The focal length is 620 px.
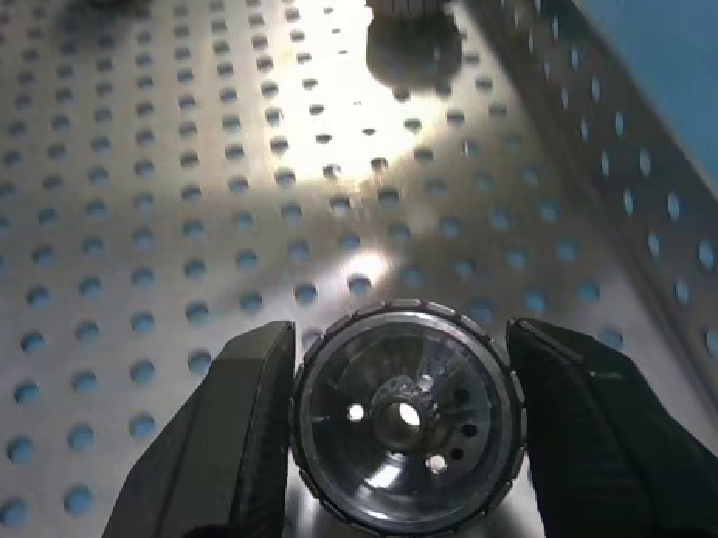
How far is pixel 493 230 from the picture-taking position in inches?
6.90

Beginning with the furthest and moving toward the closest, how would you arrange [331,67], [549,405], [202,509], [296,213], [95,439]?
[331,67] > [296,213] > [95,439] > [549,405] > [202,509]

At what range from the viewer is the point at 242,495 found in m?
0.064

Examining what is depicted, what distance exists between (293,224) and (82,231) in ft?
0.216

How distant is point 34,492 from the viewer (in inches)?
5.42

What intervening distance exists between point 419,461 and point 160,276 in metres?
0.103

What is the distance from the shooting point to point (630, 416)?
0.235 feet

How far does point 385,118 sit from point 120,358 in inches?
4.52

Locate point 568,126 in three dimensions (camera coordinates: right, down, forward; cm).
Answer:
(6.5, -4.4, 19.1)

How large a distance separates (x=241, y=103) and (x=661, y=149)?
13.6 centimetres

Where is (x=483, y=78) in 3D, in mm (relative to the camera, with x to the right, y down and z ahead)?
(43, -66, 214)

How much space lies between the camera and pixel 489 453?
0.099 meters

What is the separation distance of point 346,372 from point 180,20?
0.659 ft

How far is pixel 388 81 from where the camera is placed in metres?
0.218

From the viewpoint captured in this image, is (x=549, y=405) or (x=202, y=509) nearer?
(x=202, y=509)

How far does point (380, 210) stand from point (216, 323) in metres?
0.059

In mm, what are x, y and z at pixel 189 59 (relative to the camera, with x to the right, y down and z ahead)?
(-65, -80, 233)

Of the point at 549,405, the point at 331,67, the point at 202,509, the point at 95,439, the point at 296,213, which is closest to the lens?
the point at 202,509

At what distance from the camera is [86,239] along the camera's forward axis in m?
0.182

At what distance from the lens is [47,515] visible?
0.134 m

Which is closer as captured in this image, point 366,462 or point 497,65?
point 366,462

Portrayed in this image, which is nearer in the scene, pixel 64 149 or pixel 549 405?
pixel 549 405

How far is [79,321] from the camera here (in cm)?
16.5
